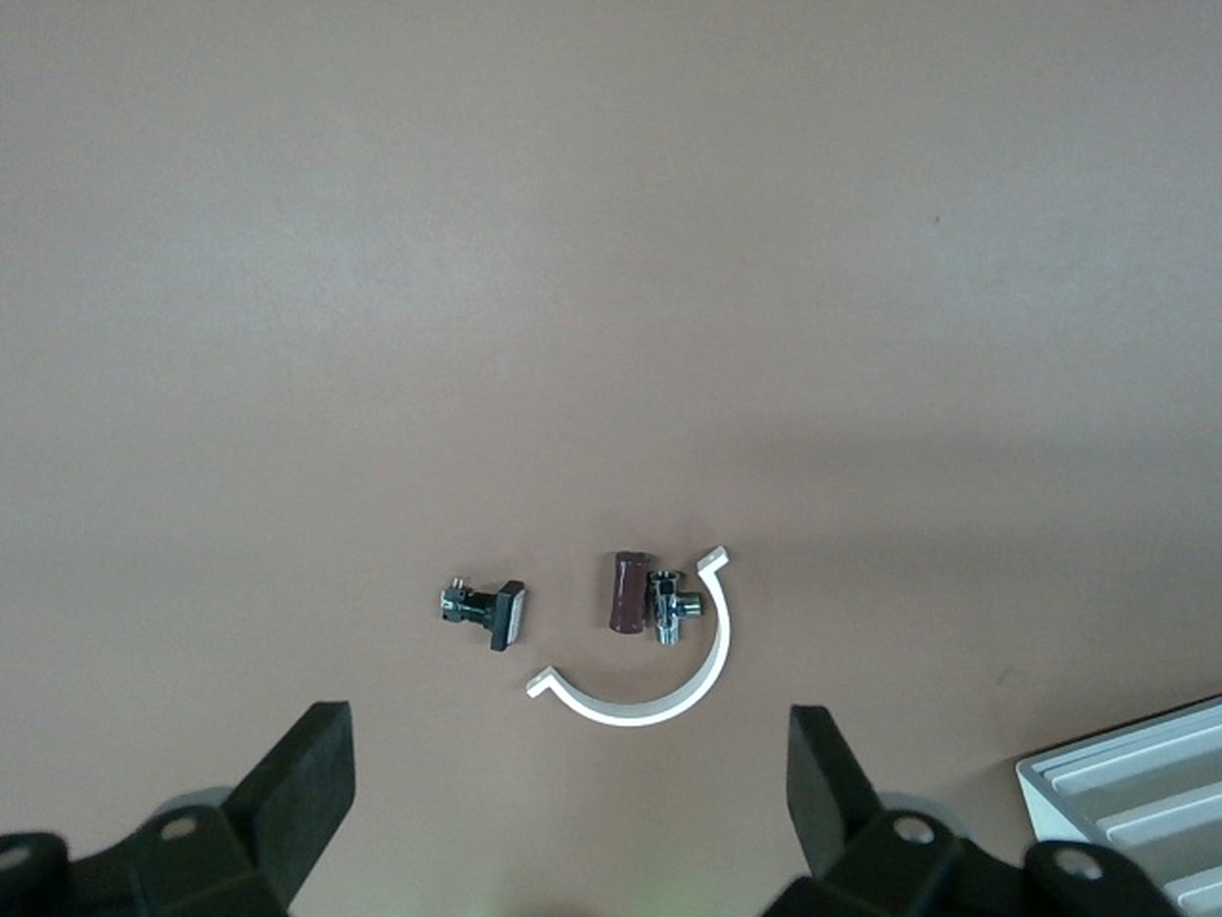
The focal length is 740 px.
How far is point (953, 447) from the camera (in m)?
0.594
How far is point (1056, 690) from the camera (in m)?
0.631
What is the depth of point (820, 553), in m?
0.608
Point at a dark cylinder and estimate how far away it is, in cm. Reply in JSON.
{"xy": [631, 562], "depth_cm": 58.3}
